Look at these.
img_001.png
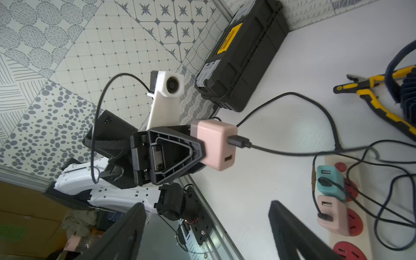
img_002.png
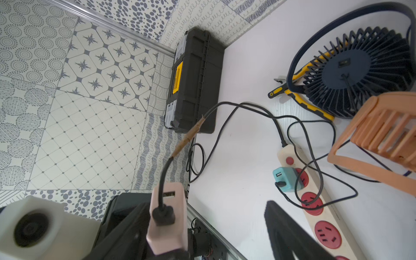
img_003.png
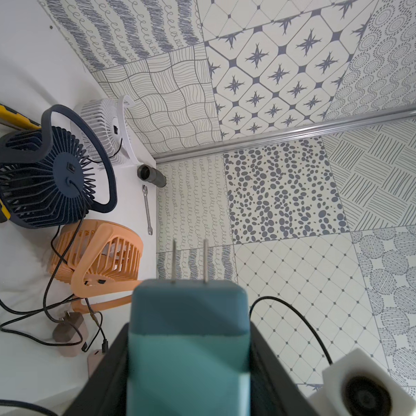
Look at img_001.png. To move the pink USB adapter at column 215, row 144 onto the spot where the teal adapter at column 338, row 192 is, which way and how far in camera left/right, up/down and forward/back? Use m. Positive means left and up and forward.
-0.193, -0.078, 0.090
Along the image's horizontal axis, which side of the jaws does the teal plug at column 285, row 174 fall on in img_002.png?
right
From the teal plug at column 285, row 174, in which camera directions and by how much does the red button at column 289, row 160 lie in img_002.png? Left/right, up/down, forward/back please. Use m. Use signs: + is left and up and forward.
-0.034, 0.016, 0.044
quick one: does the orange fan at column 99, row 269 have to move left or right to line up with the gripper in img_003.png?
right
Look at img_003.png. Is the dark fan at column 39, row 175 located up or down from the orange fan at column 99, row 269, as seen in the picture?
up
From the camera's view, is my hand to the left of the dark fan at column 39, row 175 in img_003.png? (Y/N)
N
